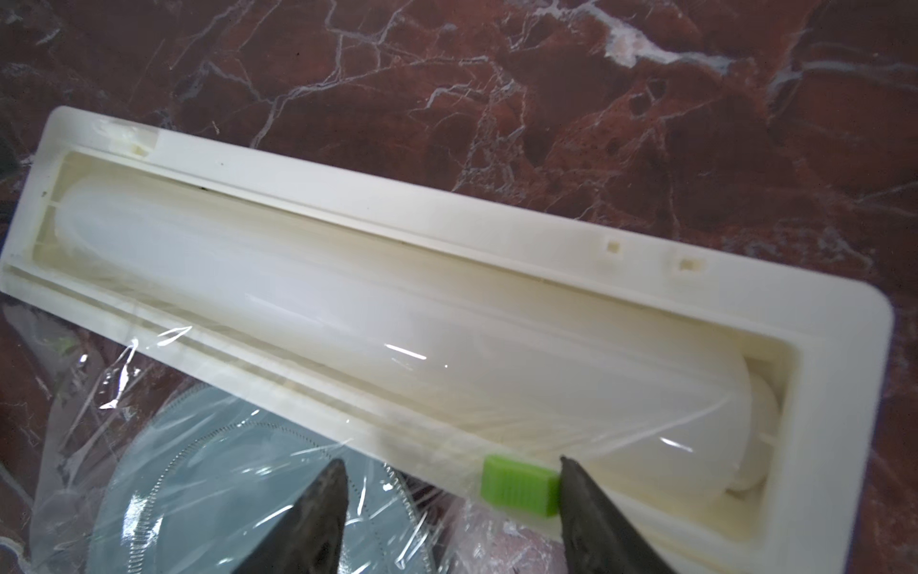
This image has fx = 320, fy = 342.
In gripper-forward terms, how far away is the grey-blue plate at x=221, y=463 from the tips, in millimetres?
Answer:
72 mm
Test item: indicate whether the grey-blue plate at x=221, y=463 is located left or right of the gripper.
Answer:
left
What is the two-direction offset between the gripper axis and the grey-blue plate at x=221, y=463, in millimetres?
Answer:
144 mm to the left, then 94 mm down
